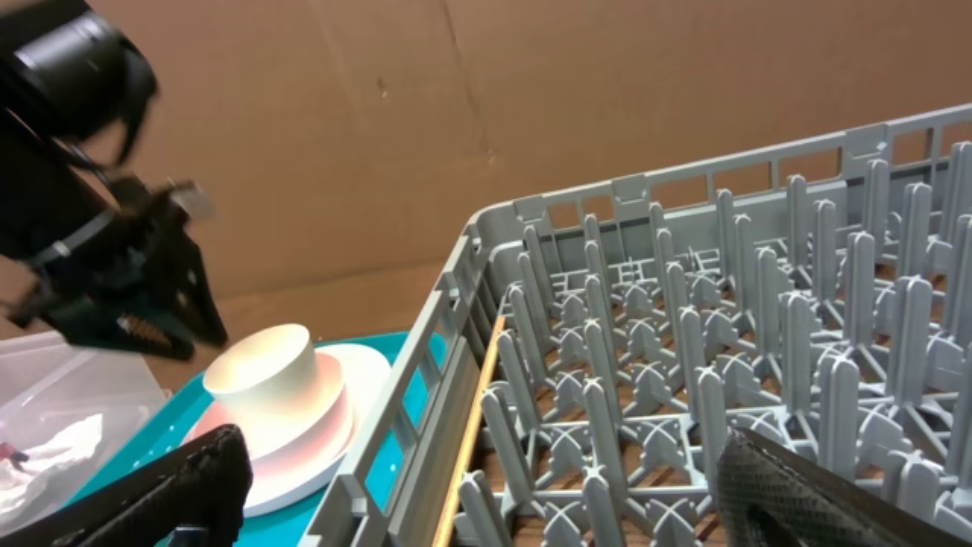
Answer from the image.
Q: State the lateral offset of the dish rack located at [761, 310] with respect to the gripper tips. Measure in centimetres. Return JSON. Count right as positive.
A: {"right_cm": 18.3}
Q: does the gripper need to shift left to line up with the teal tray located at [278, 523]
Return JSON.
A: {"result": true}
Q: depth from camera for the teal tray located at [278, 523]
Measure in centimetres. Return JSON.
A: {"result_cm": 32.7}
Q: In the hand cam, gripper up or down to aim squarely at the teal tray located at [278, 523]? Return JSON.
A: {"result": "down"}
